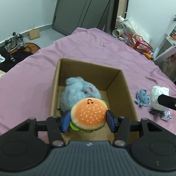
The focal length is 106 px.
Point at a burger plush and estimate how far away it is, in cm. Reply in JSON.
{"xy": [88, 115], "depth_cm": 13.6}
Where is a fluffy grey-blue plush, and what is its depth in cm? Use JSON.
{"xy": [78, 90], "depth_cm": 21.1}
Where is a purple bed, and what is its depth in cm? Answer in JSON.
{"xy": [33, 83], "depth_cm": 25.6}
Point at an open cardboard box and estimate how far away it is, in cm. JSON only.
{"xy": [124, 91], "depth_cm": 23.4}
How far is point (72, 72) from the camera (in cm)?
25.0
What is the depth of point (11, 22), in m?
0.750
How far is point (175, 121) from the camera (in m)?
0.337
